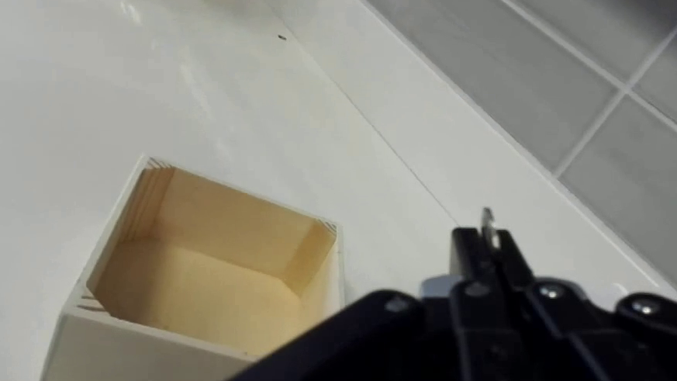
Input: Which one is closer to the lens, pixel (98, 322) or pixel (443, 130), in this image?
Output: Pixel (98, 322) is closest.
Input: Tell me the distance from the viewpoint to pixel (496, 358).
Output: Maybe 3.7 inches.
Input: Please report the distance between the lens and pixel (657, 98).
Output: Around 18.1 inches.
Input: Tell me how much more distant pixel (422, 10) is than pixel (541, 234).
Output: Looks like 5.4 inches.
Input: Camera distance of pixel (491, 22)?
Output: 23.2 inches or so.
